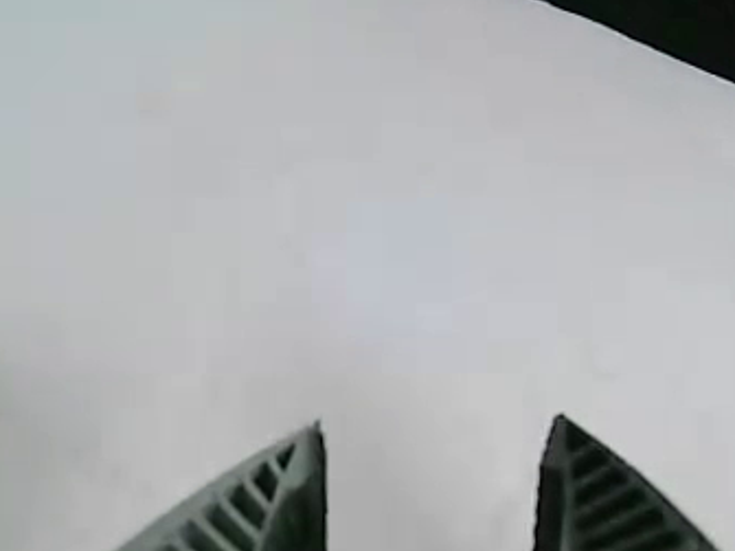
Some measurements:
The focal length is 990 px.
> What is the distance between the camera and pixel (345,268) (m)?
0.363
> Depth to pixel (349,453), please. I need it in m.
0.316
> Estimate depth: pixel (479,334). I need it in m.
0.353
